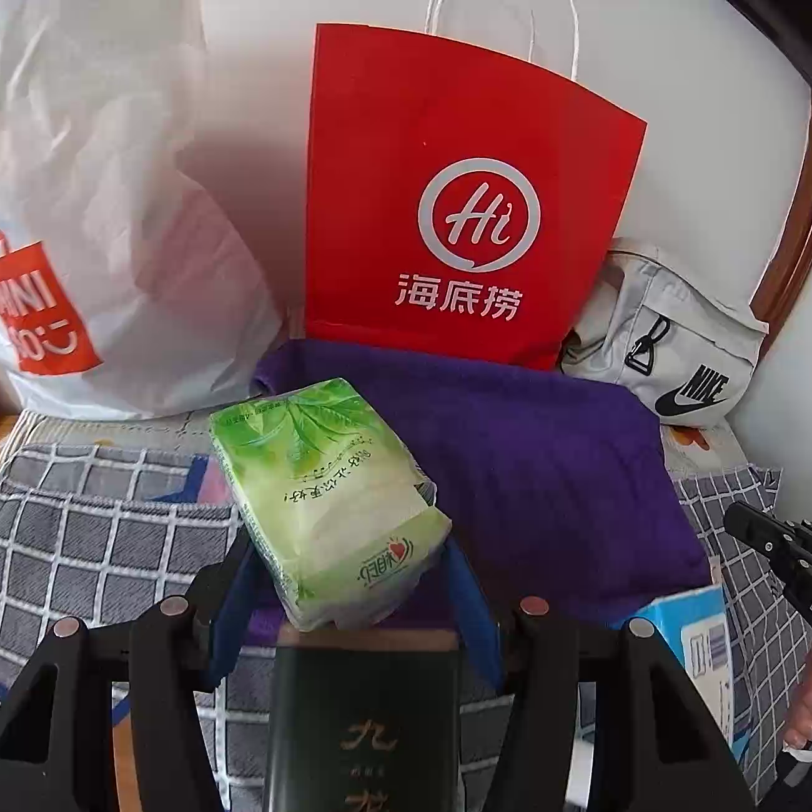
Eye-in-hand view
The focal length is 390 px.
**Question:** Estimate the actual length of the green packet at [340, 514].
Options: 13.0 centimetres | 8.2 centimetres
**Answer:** 8.2 centimetres

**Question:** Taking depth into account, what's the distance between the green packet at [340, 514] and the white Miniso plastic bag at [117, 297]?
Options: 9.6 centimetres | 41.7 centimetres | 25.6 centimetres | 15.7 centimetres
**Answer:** 15.7 centimetres

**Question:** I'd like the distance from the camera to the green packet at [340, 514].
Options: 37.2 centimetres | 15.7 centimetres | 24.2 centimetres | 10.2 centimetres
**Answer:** 10.2 centimetres

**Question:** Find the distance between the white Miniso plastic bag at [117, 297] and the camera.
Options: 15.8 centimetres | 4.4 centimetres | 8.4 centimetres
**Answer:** 15.8 centimetres

